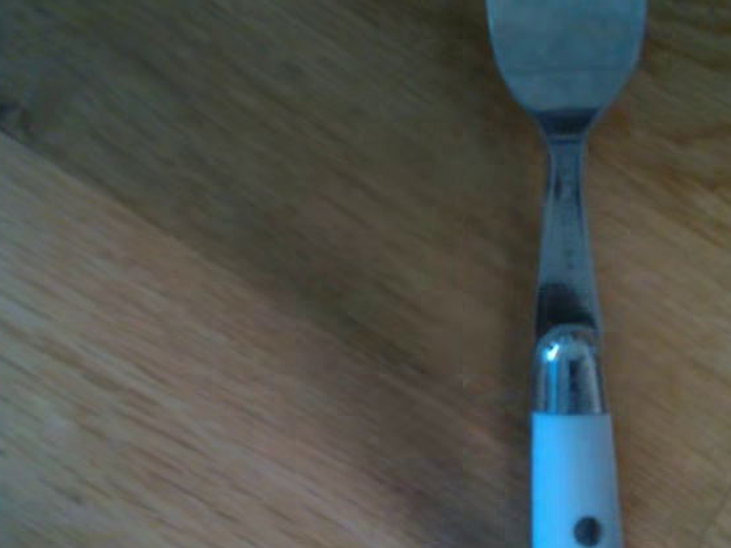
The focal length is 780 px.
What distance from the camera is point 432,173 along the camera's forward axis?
14.2 centimetres

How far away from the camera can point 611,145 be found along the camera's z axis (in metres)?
0.141

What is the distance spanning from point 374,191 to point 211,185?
3.0 centimetres

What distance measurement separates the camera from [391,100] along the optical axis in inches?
5.64

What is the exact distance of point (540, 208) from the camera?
0.461 feet

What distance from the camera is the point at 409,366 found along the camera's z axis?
13.9cm

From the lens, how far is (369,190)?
14.2 centimetres

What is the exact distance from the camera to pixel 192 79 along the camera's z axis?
0.476 feet

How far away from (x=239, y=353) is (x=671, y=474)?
0.258 ft

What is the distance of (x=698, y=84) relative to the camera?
0.141m

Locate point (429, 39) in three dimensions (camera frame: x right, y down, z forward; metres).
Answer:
(0.012, -0.043, 0.144)

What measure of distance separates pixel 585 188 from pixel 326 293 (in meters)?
0.050

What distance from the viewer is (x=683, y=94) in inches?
5.56

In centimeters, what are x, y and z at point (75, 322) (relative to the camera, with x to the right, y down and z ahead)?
(-5.2, 0.9, 14.2)

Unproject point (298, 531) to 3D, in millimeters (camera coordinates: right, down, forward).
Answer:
(-12, 45, 138)

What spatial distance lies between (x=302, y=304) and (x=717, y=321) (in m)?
0.074

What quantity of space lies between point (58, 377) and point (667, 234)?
11.1 cm

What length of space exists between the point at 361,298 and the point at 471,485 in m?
0.038
